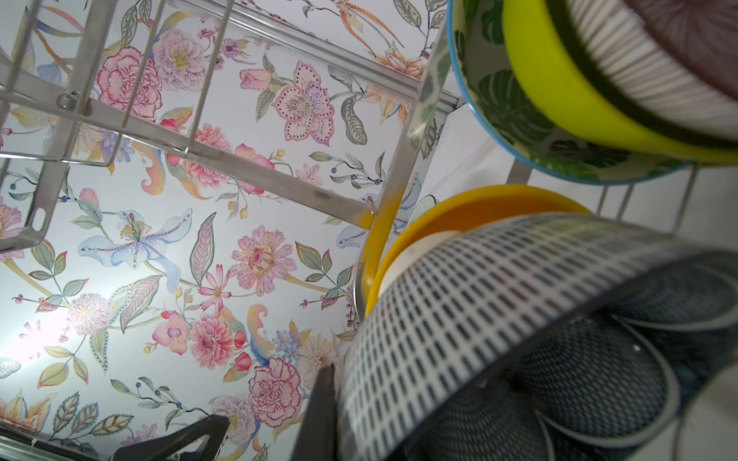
Q: From this vantage point, how far off is the spot at pixel (541, 80) in centimeters?
A: I'd say 10.4 centimetres.
Q: camera to the spot at pixel (169, 326) distance pls
Use centimeters.
A: The depth is 70.7 centimetres.
Q: How far into the scene is the spot at pixel (498, 88), counting from the camera in centimeters?
A: Maybe 12.9 centimetres.
